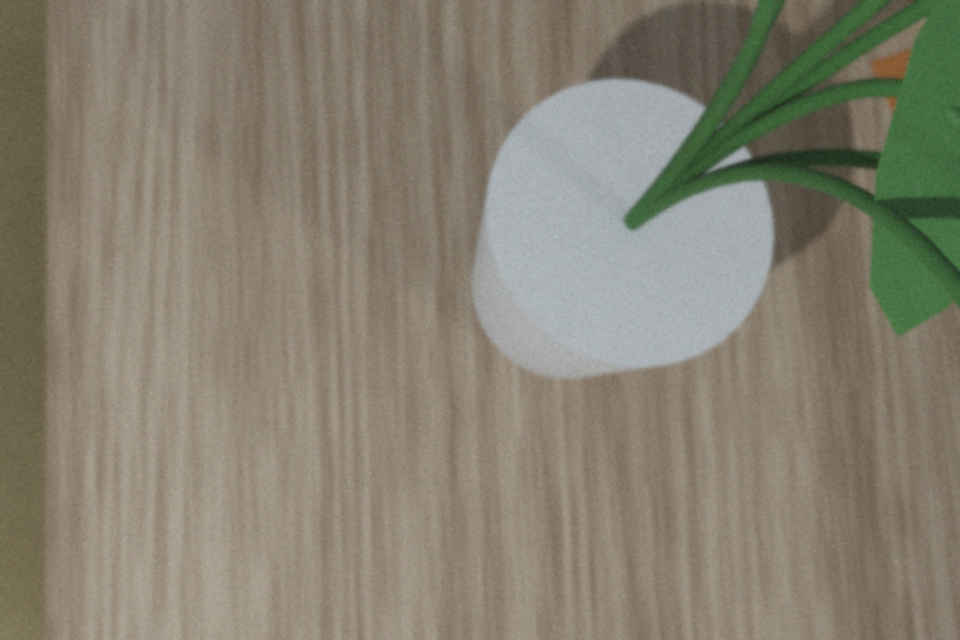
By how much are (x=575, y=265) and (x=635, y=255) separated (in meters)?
0.017

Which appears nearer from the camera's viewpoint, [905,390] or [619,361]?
[619,361]

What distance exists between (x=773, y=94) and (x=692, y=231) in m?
0.103

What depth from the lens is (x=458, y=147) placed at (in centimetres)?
59.6

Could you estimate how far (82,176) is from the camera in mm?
568

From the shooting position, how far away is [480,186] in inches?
23.42

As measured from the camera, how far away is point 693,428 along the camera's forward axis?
23.29 inches

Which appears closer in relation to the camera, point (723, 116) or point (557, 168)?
point (723, 116)

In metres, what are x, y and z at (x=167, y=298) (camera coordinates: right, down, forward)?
(-0.091, -0.006, 0.565)

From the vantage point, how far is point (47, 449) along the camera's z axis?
1.801ft

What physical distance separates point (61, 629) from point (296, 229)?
135mm

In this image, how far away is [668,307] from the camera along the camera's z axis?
0.520m

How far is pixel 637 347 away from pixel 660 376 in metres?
0.079

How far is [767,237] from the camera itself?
532 millimetres

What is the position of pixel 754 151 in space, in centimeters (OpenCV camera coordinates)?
(8.8, -5.4, 61.8)

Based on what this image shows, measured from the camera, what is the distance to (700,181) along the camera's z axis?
46.5 centimetres

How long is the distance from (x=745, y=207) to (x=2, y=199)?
1.003m

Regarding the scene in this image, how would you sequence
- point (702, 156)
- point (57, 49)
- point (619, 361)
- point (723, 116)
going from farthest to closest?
point (57, 49), point (619, 361), point (702, 156), point (723, 116)

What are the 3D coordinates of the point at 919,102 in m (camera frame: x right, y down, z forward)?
(0.084, -0.042, 0.372)

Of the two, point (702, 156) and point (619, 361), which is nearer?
point (702, 156)

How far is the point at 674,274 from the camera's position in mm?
523

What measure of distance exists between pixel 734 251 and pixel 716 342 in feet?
0.087

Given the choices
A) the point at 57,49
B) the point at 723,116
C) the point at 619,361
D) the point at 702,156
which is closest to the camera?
the point at 723,116
